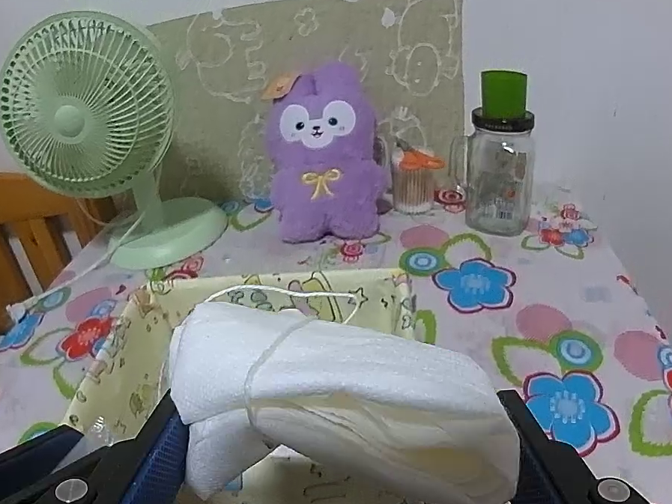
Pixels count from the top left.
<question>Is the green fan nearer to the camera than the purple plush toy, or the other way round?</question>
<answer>the green fan</answer>
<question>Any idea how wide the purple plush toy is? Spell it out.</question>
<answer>twelve centimetres</answer>
